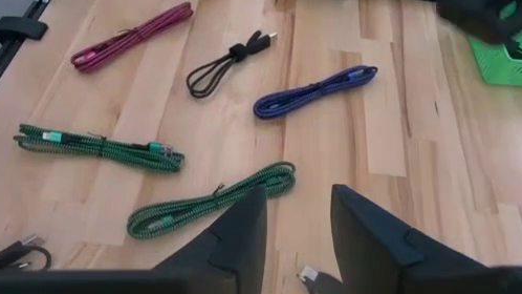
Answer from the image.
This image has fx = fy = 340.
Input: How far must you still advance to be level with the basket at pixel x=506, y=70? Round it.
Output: 0.32 meters.
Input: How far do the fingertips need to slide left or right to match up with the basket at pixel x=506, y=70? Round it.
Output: 0.28 meters right.
